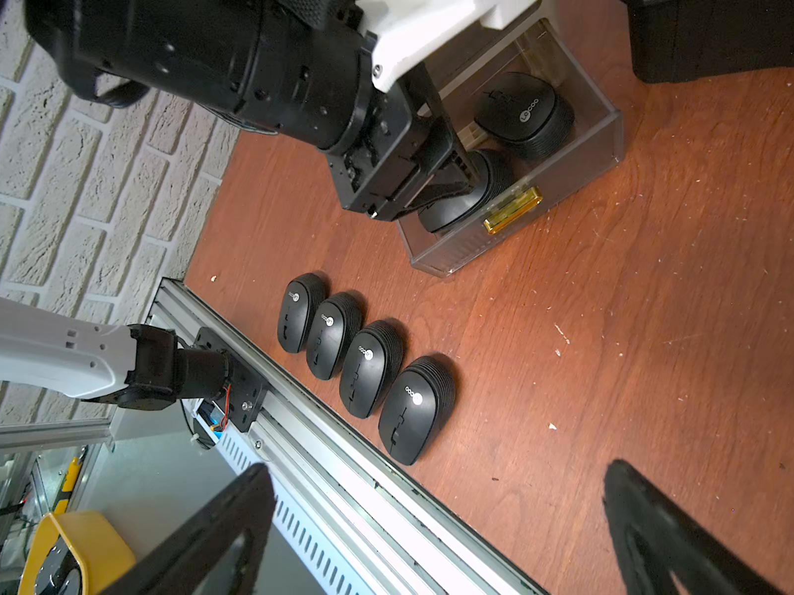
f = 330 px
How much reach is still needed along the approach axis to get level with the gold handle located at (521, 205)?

215 mm

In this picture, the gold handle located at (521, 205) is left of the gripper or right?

Right

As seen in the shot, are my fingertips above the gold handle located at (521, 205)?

No

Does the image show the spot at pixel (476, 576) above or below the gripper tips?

Below

